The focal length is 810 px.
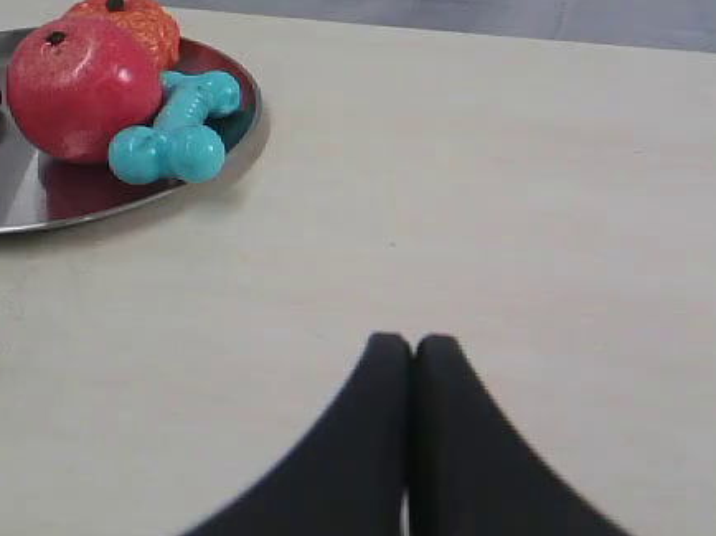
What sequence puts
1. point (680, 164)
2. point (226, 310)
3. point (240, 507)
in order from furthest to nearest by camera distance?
point (680, 164) > point (226, 310) > point (240, 507)

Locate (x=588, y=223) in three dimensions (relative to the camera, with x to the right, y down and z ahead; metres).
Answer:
(0.130, -0.025, 0.455)

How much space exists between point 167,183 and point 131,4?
0.562 ft

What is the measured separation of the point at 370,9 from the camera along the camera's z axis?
104.4 centimetres

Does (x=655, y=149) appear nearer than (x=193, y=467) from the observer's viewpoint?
No

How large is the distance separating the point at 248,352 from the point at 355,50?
1.091 ft

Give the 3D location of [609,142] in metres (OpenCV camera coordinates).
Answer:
(0.166, -0.082, 0.524)

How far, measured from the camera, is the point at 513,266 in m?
0.42

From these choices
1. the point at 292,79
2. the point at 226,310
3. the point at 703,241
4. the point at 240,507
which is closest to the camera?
the point at 240,507

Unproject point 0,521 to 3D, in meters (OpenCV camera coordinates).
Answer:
(-0.126, 0.089, 0.308)

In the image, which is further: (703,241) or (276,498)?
(703,241)

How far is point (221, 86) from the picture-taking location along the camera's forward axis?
1.706 feet

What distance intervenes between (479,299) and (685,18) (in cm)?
77.2

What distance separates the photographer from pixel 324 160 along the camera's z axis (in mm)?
501

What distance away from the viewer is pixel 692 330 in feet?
1.28

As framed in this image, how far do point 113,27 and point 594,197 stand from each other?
297 mm

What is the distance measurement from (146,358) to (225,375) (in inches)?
1.46

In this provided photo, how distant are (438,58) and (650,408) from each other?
353 mm

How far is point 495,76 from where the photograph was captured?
598 millimetres

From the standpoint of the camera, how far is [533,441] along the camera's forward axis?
0.34 meters

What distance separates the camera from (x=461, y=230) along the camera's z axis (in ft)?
1.47

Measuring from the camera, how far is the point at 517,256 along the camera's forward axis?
0.43 m
